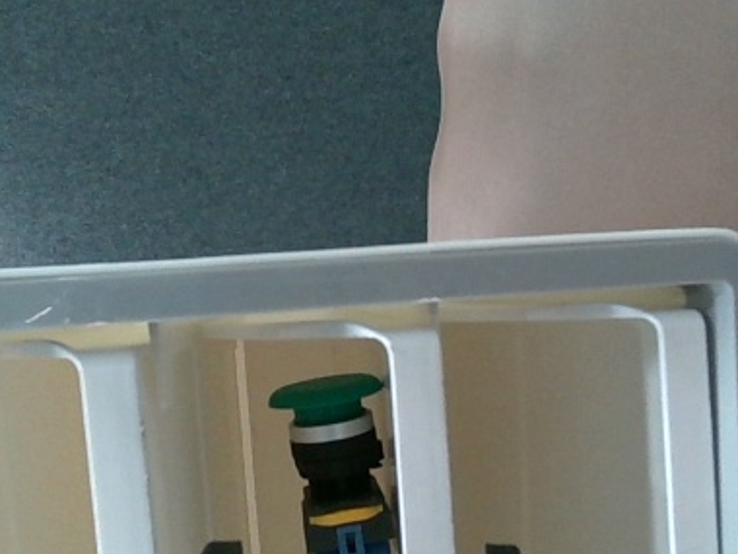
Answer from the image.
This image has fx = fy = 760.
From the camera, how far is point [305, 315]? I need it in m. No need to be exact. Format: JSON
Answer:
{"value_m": 0.17}
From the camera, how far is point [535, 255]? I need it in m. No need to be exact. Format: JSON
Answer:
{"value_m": 0.17}
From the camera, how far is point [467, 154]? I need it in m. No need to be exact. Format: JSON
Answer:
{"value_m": 0.49}
